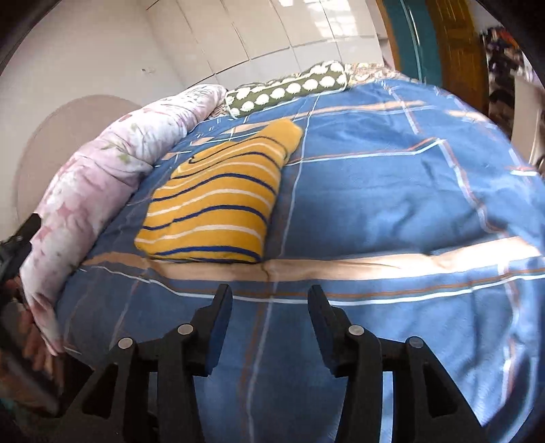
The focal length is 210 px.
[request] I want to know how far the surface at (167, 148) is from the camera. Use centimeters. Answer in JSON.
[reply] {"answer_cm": 64.7}
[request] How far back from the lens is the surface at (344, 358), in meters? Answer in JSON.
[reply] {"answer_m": 0.064}
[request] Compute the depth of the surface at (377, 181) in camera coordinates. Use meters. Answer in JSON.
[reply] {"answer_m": 0.224}
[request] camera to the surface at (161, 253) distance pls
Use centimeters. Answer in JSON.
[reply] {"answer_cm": 24.7}
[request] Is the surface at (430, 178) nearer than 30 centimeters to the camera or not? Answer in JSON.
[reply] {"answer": true}
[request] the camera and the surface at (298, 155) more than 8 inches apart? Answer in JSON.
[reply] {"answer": true}
